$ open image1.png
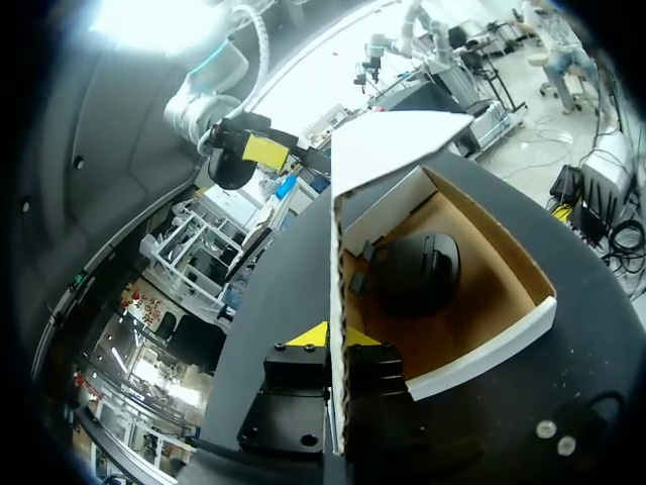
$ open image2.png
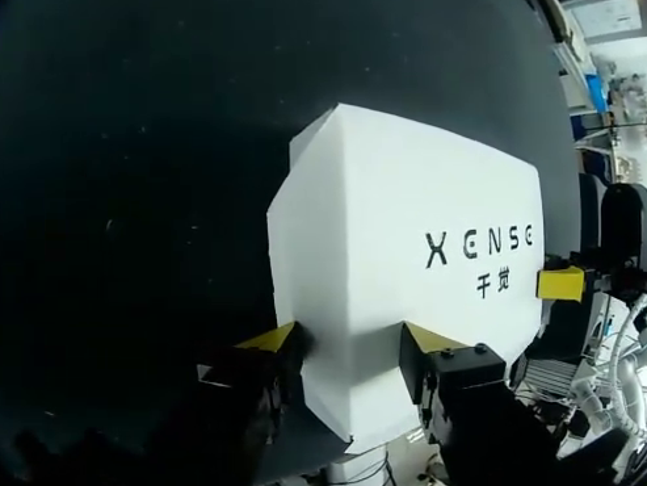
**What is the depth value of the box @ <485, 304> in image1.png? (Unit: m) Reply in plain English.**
Maybe 0.117 m.

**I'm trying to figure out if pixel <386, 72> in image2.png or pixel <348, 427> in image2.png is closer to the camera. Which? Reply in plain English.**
Should be pixel <348, 427> in image2.png.

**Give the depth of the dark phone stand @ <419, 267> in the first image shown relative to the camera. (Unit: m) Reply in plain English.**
Maybe 0.164 m.

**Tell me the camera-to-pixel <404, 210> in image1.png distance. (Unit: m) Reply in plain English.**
About 0.229 m.

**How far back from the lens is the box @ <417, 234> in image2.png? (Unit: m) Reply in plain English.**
Depth: 0.114 m.

